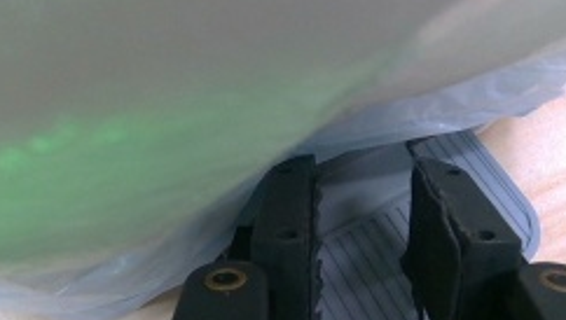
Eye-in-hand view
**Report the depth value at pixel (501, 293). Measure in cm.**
It's roughly 6.9 cm from the lens.

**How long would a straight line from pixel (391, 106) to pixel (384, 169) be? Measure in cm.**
I get 2.1 cm.

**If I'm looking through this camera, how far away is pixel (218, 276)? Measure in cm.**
Estimated at 7.2 cm.

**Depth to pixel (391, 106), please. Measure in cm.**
About 10.1 cm from the camera.

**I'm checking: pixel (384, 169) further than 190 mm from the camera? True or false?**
False.

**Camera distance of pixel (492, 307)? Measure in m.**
Close to 0.071 m.

